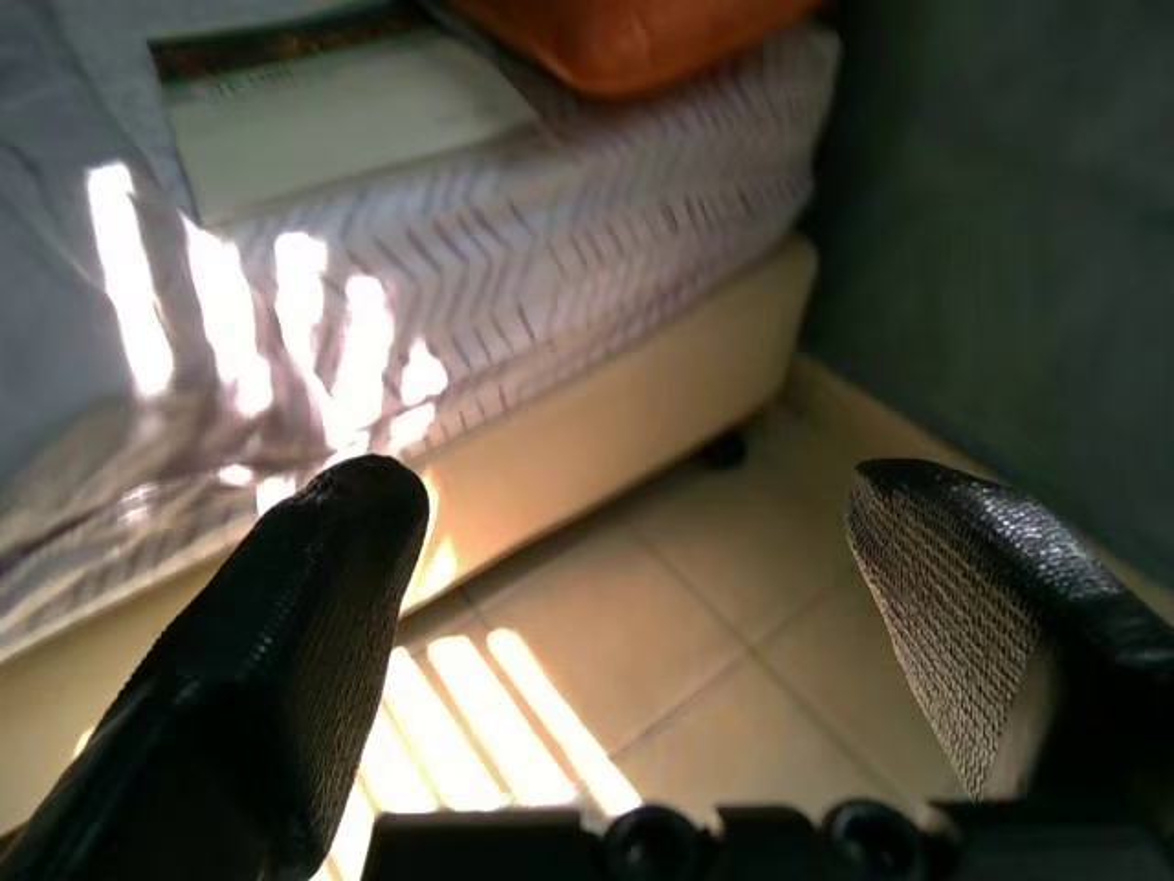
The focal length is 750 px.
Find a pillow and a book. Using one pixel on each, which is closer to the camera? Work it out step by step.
Pillow: at (609, 46), depth ~ 39.8 cm
Book: at (283, 109), depth ~ 47.8 cm
Depths: 39.8 < 47.8
Closer: pillow
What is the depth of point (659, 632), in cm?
77.0
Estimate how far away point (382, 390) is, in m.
0.47
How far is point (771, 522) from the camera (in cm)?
84.4
